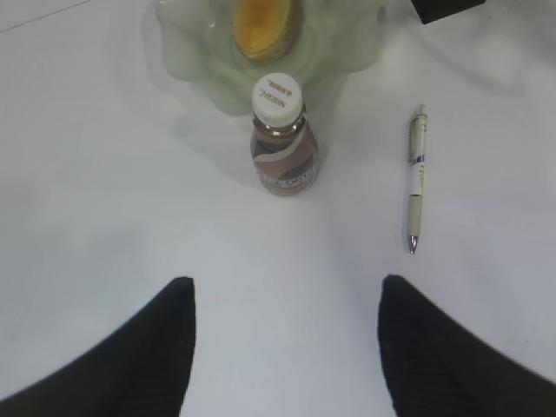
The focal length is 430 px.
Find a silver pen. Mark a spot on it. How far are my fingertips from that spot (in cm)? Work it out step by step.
Where the fingertips would meet: at (286, 307), depth ≈ 12.0 cm
Silver pen: at (418, 126), depth ≈ 42.1 cm
Forward = object depth - fingertip depth = 42.1 - 12.0 = 30.1 cm
Right of the fingertips ≈ 13.5 cm
Down from the fingertips ≈ -9.9 cm
Distance = √(forward² + right² + down²) = √(30.1² + 13.5² + (-9.9)²) = 34.4 cm
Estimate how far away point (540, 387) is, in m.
0.07
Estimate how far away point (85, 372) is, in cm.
7.4
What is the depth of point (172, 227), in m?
0.42
